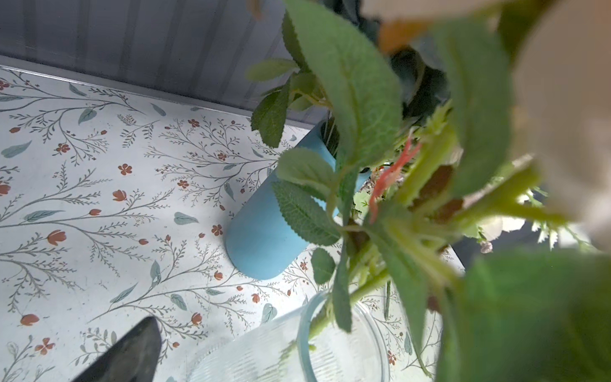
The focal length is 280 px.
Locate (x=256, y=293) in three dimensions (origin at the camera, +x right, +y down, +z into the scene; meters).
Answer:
(-0.065, 0.125, 0.385)

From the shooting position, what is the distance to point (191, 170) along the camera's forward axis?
43.0 cm

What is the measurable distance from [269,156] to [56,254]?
34.1 centimetres

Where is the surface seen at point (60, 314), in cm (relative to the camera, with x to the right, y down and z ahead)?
(-22.7, 10.6, 26.5)

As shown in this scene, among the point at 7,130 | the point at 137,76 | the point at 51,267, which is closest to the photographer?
the point at 51,267

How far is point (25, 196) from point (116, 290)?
135 millimetres

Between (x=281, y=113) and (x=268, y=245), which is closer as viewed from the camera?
(x=281, y=113)

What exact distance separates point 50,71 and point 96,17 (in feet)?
0.321

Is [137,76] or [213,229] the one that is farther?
[137,76]

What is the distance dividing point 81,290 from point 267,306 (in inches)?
8.09

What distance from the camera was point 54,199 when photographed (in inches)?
12.14

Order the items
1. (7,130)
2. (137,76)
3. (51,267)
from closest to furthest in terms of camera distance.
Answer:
(51,267), (7,130), (137,76)

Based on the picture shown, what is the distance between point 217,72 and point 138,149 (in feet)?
0.695

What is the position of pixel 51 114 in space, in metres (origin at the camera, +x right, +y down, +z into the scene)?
(-0.330, -0.093, 0.354)

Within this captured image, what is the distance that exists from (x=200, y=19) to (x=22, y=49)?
25.0 centimetres

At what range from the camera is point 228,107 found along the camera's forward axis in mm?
561

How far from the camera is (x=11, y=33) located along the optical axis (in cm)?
36.2

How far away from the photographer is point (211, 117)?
515mm

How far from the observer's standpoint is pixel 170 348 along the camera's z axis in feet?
0.981

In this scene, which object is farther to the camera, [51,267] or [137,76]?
[137,76]

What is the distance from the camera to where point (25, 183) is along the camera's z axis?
0.300m

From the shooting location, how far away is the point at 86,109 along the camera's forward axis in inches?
15.11

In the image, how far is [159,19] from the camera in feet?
1.348
